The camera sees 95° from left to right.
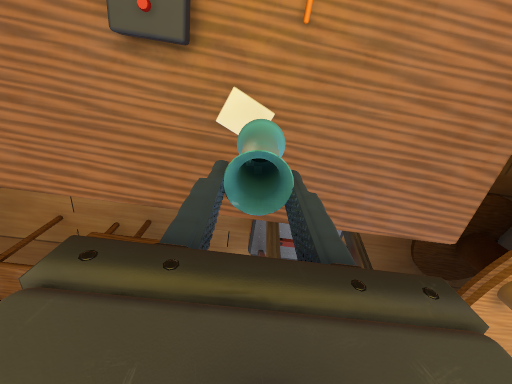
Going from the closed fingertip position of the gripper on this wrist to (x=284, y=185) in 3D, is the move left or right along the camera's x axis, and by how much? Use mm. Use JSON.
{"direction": "right", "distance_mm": 21}

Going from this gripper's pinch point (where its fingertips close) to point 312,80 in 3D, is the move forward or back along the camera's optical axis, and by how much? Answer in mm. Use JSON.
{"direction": "forward", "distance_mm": 256}

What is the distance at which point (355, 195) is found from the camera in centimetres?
57.1

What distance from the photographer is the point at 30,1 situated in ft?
1.346

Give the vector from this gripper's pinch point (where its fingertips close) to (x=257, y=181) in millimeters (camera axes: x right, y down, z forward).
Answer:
(1, 3, 15)

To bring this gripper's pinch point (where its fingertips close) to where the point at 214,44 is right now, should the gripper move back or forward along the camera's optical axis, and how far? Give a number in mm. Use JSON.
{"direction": "forward", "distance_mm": 230}

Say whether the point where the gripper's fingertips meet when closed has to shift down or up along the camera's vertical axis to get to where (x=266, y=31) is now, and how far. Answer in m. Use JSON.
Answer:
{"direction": "up", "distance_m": 0.283}

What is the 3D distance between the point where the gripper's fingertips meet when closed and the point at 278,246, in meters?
0.782

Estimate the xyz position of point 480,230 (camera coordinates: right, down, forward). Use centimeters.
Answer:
(144.0, 24.7, 149.5)

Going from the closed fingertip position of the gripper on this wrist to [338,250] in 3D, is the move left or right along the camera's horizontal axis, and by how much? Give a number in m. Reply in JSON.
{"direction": "right", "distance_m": 0.038}

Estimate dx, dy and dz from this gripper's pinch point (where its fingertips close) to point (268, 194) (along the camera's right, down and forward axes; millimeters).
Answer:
(10, 15, -17)

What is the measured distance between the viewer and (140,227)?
1558 millimetres

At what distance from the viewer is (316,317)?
61mm

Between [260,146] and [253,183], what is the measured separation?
3.6 centimetres

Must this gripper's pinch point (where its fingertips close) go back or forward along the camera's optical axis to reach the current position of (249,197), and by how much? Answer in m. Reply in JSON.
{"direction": "back", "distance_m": 0.021}

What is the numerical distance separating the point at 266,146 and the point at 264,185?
0.035 m

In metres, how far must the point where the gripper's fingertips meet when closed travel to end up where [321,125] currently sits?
0.350

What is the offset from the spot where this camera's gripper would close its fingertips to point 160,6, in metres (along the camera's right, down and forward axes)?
(-0.156, -0.291, 0.173)

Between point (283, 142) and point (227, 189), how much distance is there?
0.438ft

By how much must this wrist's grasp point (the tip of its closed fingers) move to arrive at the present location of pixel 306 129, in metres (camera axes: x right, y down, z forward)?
(0.109, -0.122, 0.296)
